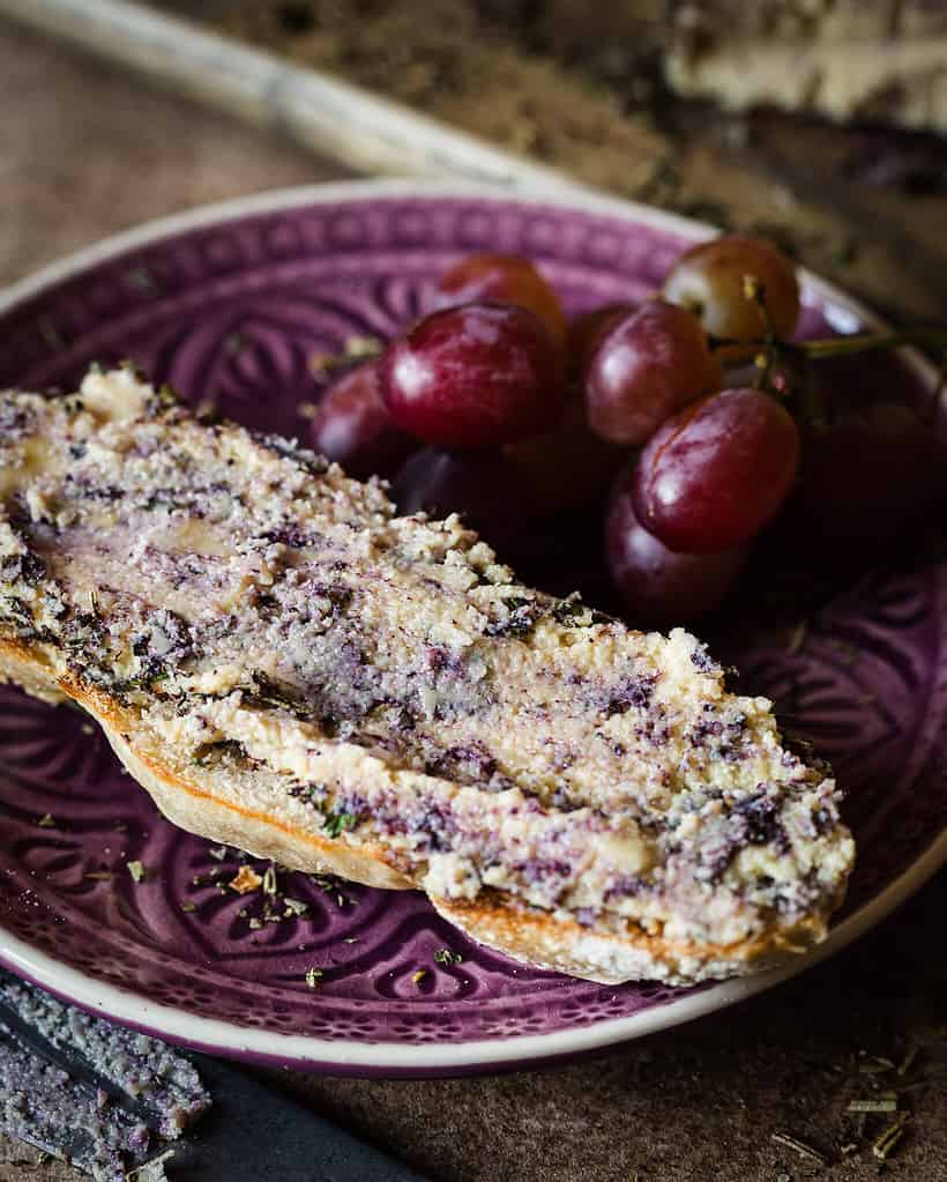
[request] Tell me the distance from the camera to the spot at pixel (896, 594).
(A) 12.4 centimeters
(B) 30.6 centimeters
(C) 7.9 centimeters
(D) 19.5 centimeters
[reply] (B)
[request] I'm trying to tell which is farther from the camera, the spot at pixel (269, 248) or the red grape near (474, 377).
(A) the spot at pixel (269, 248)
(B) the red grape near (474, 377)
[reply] (A)
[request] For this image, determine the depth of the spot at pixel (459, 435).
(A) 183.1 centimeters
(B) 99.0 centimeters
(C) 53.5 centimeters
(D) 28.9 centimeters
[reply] (D)
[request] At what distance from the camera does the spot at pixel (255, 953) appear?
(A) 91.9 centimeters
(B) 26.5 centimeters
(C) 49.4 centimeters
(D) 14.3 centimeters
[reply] (B)
